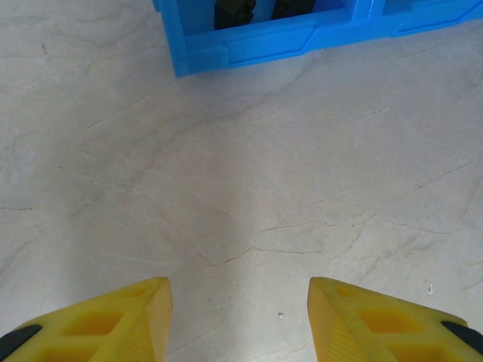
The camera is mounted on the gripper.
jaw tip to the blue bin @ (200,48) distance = 7.1 in.
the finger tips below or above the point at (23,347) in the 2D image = Above.
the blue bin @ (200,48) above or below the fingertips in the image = Above.
